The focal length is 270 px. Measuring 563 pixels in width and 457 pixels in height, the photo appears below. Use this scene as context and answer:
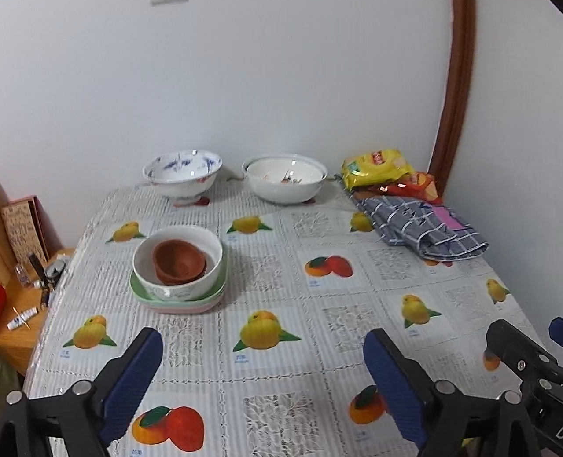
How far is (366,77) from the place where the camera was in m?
0.64

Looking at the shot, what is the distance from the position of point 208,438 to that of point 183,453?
0.03 metres

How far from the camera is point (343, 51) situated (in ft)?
1.92

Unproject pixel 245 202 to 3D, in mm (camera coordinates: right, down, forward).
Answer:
(-81, -59, 608)

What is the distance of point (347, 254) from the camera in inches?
19.08

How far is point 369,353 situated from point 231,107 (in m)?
0.65

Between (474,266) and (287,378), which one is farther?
(474,266)

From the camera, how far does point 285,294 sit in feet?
1.30

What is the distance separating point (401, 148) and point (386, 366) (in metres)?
0.82

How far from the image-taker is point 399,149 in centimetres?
77.0

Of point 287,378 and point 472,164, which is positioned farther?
point 472,164

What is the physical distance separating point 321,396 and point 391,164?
22.34 inches

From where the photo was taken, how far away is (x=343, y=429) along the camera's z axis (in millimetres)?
232

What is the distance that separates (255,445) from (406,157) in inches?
33.41

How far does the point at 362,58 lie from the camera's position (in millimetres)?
602

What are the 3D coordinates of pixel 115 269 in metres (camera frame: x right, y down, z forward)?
(-0.284, 0.064, 0.398)

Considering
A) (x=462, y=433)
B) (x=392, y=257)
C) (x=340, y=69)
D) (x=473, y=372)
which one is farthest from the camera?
(x=340, y=69)

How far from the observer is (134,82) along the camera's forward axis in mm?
523

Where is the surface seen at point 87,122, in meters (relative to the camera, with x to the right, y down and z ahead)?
(-0.493, -0.295, 0.536)

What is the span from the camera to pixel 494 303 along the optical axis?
0.40 meters

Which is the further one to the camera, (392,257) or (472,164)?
(472,164)

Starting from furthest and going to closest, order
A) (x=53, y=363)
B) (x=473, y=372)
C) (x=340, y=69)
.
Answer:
(x=340, y=69)
(x=473, y=372)
(x=53, y=363)

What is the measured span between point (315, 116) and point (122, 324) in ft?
2.11
